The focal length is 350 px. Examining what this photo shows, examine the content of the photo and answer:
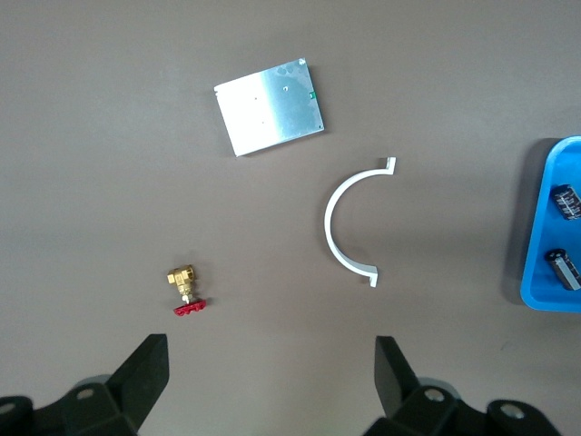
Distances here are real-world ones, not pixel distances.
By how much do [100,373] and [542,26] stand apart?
0.89 meters

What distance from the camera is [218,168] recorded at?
542 mm

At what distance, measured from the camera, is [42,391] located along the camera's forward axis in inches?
25.01

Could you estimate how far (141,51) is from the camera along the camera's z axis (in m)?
0.51

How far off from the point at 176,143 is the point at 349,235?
11.95 inches

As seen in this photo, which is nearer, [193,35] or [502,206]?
[193,35]

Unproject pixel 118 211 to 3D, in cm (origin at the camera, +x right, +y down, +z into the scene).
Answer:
(-28.0, -1.7, 56.1)

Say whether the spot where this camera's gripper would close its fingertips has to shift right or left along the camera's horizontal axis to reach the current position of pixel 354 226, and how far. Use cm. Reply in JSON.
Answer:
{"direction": "right", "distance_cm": 10.6}

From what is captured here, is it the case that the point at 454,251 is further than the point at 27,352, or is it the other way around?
the point at 27,352

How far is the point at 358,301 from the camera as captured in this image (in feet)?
1.90

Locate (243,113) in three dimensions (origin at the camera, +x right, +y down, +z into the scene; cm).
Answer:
(-6.9, -15.0, 48.6)

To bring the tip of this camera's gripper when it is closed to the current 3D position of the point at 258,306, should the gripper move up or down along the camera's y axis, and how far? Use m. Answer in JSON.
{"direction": "down", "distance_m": 0.079}

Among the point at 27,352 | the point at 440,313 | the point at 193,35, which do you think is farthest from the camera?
the point at 27,352

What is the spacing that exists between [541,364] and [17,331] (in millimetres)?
907

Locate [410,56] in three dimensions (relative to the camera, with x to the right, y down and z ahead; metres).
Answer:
(0.168, -0.236, 0.499)

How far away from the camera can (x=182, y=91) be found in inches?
20.42

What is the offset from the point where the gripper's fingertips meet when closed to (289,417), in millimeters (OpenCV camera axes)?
(3, 291, 469)

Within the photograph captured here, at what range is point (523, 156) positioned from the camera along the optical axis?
1.715ft

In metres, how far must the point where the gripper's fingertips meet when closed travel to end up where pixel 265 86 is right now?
0.40

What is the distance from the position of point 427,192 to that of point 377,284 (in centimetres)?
16.7

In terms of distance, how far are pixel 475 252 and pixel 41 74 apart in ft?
2.35

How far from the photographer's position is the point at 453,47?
495 mm

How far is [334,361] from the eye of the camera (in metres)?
0.61

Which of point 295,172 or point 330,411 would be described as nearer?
point 295,172

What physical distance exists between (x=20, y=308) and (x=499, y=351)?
824 millimetres

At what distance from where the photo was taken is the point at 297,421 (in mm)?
634

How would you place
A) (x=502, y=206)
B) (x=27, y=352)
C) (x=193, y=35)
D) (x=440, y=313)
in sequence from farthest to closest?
(x=27, y=352) → (x=440, y=313) → (x=502, y=206) → (x=193, y=35)
